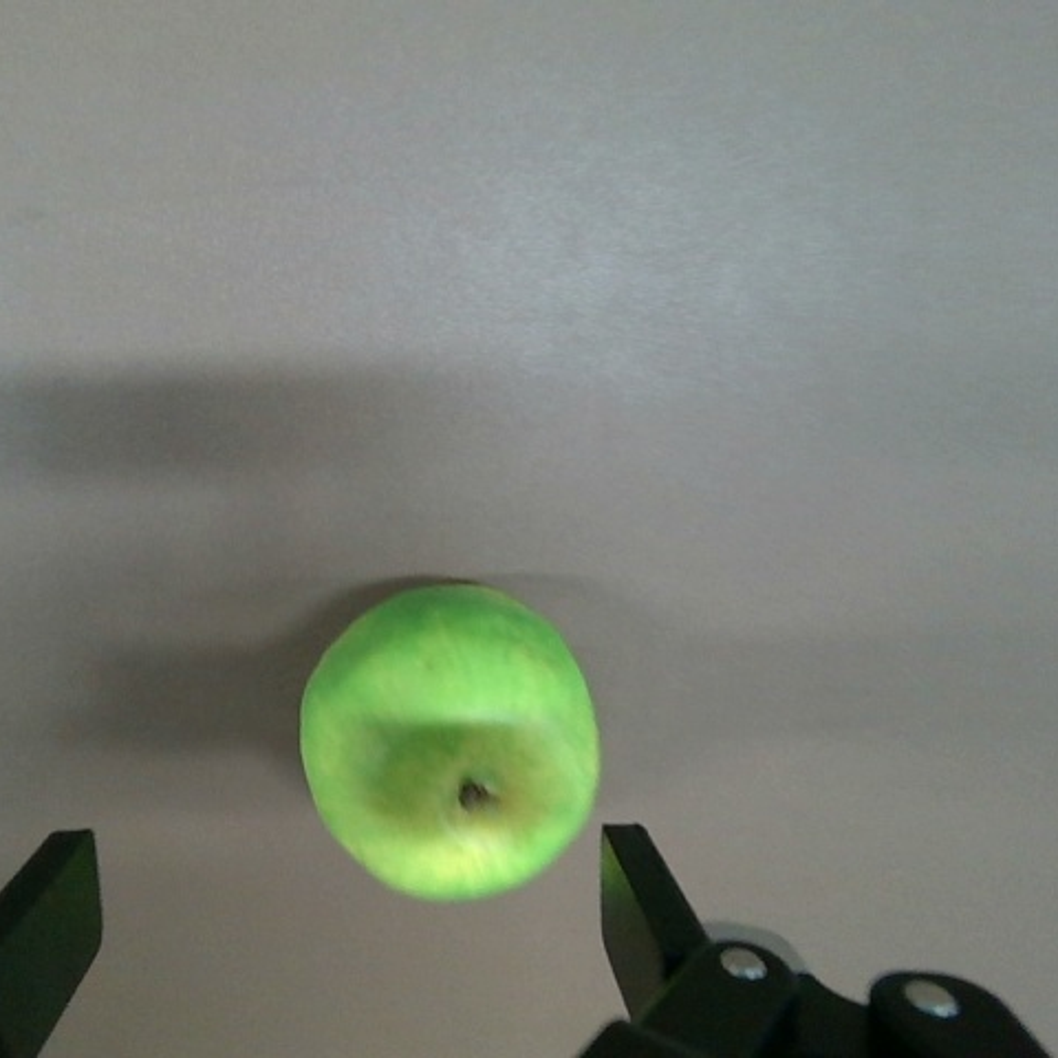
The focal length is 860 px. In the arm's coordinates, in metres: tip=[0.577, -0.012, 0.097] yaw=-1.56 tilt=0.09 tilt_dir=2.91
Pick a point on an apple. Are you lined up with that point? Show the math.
Apple: at (450, 739)
Where the gripper would land: (362, 750)
Error right in the image ≈ 0.021 m
Error up in the image ≈ 0.004 m
Image right, in the arm's axes = (cos(yaw), sin(yaw)) = (cos(-1.56), sin(-1.56)) = (0.011, -1.000)
Image up, in the arm's axes = (-sin(yaw), cos(yaw)) = (1.000, 0.011)
Move = error right × image right + error up × image up = 0.021 × (0.011, -1.000) + 0.004 × (1.000, 0.011) = (0.004, -0.021) m
New position = tip + move = (0.577, -0.012) + (0.004, -0.021) = (0.581, -0.033) m
Distance to move = √(0.004² + (-0.021)²) = 0.021 m
Lined up (within 0.02 m)? 0.021 ≥ 0.02, so no
